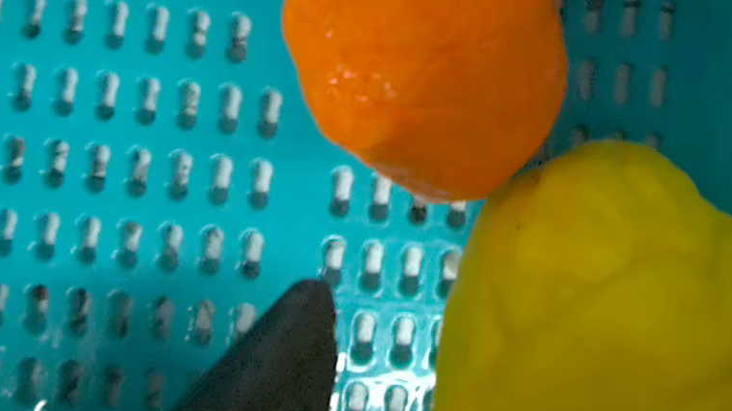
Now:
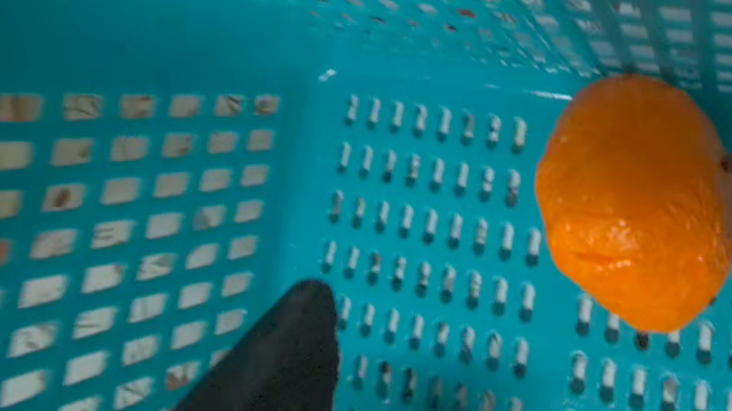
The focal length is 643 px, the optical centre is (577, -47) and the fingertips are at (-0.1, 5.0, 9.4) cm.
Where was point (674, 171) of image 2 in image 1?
out of view
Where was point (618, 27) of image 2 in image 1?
out of view
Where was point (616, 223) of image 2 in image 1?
[419, 59]
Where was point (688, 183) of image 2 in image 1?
[520, 2]
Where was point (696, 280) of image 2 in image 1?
[521, 129]
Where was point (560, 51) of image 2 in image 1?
out of view
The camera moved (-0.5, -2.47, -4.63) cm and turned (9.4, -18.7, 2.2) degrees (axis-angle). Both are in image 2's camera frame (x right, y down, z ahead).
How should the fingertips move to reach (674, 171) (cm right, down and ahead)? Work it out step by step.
Same point in image 1: out of view, so can't triangulate
Estimated depth: about 14.5 cm
Right of the camera: about 2.2 cm
Down from the camera: about 4.6 cm
From the fingertips = (right, down, depth) - fingertips = (2.2, 4.6, 14.5) - (-0.1, 5.0, 9.4) = (2.3, -0.4, 5.1) cm
Between the fingers? no
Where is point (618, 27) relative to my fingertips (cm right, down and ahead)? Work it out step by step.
Same point in image 1: out of view, so can't triangulate
Estimated depth: about 14.6 cm
Right of the camera = (x - centre x) * depth / focal length = (618 - 577) * 14.6 / 643 = 0.9 cm
Down from the camera = (y - centre y) * depth / focal length = (27 - (-47)) * 14.6 / 643 = 1.7 cm
From the fingertips = (right, down, depth) - fingertips = (0.9, 1.7, 14.6) - (-0.1, 5.0, 9.4) = (1.0, -3.3, 5.2) cm
Between the fingers? no
